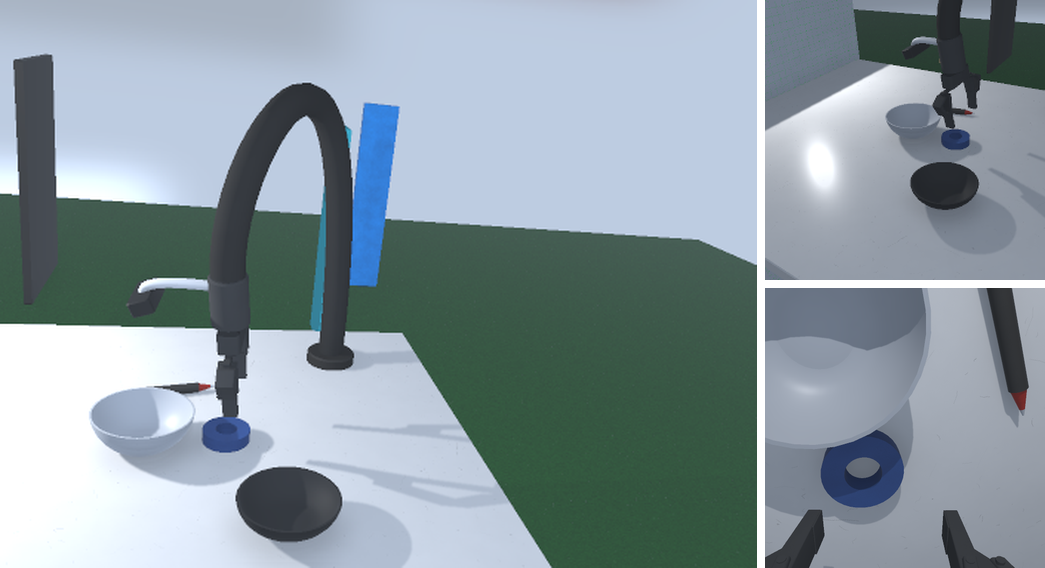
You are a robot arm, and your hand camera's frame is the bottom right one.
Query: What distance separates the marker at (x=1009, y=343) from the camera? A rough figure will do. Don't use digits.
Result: Eight inches.
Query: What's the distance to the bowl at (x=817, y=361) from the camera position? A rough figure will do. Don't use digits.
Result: Seven inches.
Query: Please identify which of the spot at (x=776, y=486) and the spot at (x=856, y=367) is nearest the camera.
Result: The spot at (x=856, y=367).
